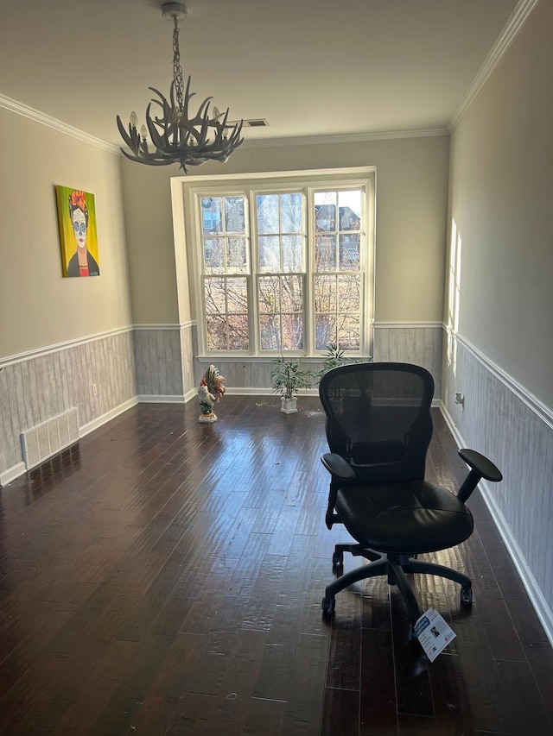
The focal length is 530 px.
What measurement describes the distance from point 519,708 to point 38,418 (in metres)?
3.69

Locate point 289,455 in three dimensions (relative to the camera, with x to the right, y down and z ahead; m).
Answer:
(0.10, 0.69, 4.18)

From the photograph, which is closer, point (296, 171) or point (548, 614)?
point (548, 614)

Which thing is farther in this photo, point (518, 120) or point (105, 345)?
point (105, 345)

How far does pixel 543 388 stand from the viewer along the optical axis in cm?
225

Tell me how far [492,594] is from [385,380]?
1055 millimetres

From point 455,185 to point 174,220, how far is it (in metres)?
2.86

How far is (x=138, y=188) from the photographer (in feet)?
18.4

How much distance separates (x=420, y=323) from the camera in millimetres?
5473

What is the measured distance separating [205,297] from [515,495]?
4.32 meters

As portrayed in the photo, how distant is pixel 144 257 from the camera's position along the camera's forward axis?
573 centimetres

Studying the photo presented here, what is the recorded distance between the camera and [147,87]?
366 centimetres

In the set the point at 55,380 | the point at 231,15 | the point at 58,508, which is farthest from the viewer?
the point at 55,380

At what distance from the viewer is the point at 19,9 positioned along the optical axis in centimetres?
251

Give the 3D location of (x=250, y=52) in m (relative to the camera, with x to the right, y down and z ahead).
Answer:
(-0.16, -1.87, 3.12)

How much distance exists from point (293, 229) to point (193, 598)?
438 cm

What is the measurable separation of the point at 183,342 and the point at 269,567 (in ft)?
12.1

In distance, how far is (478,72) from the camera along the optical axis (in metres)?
3.52

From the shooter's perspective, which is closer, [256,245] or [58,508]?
[58,508]

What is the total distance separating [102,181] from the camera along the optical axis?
520cm

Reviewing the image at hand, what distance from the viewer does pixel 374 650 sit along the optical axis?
203 cm

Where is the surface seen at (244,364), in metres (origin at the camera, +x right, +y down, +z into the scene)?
(-0.38, -0.04, 6.16)

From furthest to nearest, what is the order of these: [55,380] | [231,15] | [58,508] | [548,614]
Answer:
[55,380]
[58,508]
[231,15]
[548,614]
